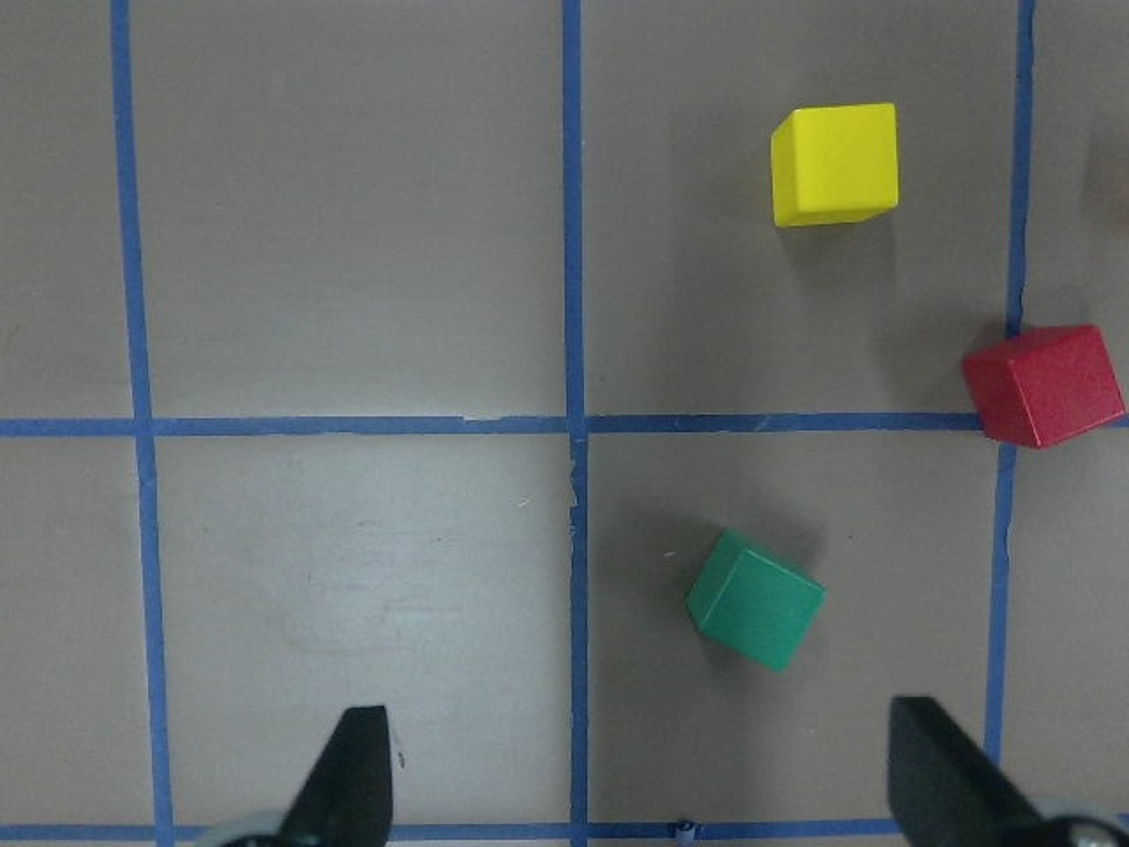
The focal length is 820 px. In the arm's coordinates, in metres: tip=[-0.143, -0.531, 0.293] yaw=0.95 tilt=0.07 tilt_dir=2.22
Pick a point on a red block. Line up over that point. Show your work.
Red block: at (1045, 387)
Going straight down, the gripper lands at: (585, 505)
Offset right in the image: about 0.227 m
Offset up in the image: about 0.060 m
Image right, in the arm's axes = (cos(yaw), sin(yaw)) = (cos(0.95), sin(0.95)) = (0.582, 0.813)
Image up, in the arm's axes = (-sin(yaw), cos(yaw)) = (-0.813, 0.582)
Move = offset right * image right + offset up * image up = 0.227 * (0.582, 0.813) + 0.060 * (-0.813, 0.582) = (0.083, 0.219) m
Target = tip + move = (-0.143, -0.531) + (0.083, 0.219) = (-0.060, -0.312) m
Length of the move = sqrt(0.083^2 + 0.219^2) = 0.234 m
Lined up before the move (within 0.02 m)? 0.234 >= 0.02, so no
